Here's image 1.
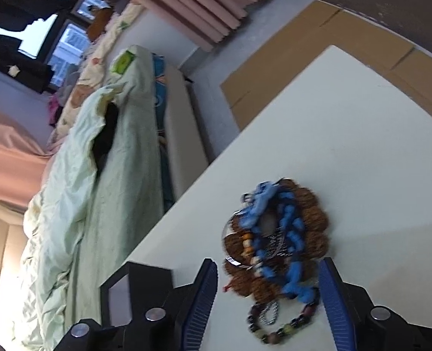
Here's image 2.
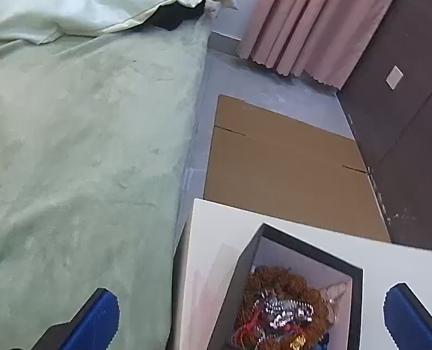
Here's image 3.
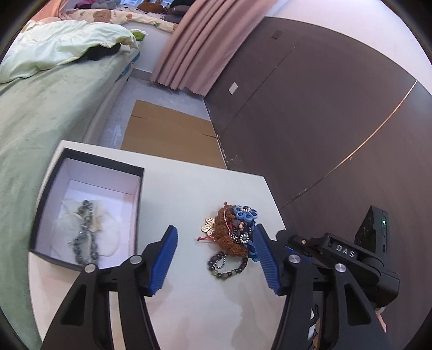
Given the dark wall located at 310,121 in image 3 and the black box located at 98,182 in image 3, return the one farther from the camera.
Comparing the black box located at 98,182 in image 3 and the dark wall located at 310,121 in image 3, the more distant object is the dark wall.
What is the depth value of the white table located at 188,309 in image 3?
The picture puts the white table located at 188,309 in image 3 at a depth of 0.16 meters.
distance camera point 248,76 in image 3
The distance between the lens and point 248,76 in image 3 is 1.07 meters.
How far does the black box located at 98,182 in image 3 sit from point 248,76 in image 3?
Measured in 3D, the distance from point 248,76 in image 3 to the black box located at 98,182 in image 3 is 1.29 meters.
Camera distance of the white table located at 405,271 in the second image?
Measured from the camera, the white table located at 405,271 in the second image is 0.38 meters away.
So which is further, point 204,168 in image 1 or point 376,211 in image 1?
Of point 204,168 in image 1 and point 376,211 in image 1, the more distant from the viewpoint is point 204,168 in image 1.
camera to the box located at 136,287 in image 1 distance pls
The z-distance from the camera to the box located at 136,287 in image 1 is 0.26 meters.
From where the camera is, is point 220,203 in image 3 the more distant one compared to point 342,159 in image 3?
No
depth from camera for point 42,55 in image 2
The distance from the camera to point 42,55 in image 2 is 0.48 meters.
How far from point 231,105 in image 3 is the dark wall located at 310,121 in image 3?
The segment joining the dark wall located at 310,121 in image 3 and point 231,105 in image 3 has a length of 0.73 meters.
